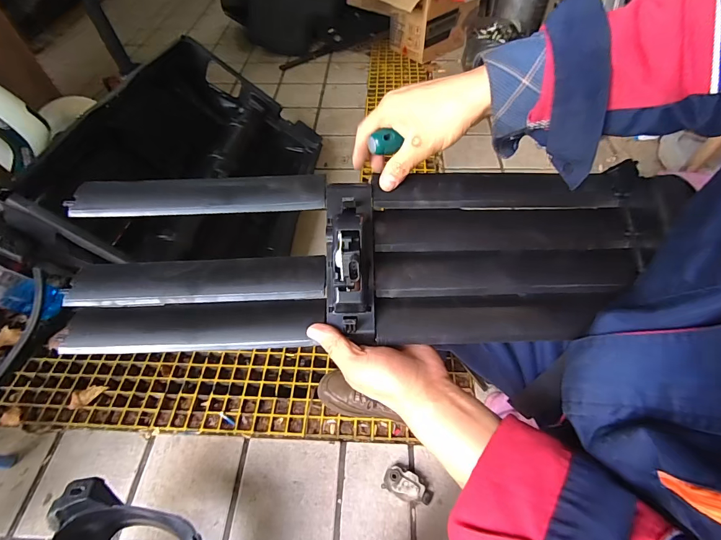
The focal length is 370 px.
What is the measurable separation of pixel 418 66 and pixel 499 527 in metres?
2.003

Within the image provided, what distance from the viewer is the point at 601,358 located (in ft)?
1.028

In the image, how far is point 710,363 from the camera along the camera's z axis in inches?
9.68

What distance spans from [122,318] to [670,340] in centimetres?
50.8

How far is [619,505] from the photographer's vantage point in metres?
0.266

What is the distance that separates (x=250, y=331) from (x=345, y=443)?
0.531m

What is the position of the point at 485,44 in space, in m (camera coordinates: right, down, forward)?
(0.558, -1.004, 1.651)

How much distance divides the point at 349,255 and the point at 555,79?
24.2 centimetres

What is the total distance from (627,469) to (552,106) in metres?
0.309

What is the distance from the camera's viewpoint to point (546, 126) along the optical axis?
0.353 metres

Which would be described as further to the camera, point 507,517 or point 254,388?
point 254,388

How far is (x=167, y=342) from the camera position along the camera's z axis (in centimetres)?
38.8

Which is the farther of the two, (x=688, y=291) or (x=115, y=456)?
(x=115, y=456)

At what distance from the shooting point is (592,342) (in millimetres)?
324

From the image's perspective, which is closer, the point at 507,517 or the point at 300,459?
the point at 507,517

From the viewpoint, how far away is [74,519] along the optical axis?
0.573m

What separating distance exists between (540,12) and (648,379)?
6.697 ft

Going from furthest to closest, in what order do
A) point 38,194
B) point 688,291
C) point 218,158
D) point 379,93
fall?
1. point 379,93
2. point 218,158
3. point 38,194
4. point 688,291

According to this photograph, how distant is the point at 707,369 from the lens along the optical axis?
24.9 cm

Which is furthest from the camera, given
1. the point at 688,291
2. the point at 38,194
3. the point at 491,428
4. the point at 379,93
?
the point at 379,93

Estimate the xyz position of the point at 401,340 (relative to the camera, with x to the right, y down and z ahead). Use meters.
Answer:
(0.042, 0.073, 0.383)

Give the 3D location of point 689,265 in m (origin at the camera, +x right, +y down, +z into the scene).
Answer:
(0.234, -0.003, 0.263)

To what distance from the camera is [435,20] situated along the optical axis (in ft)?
5.747
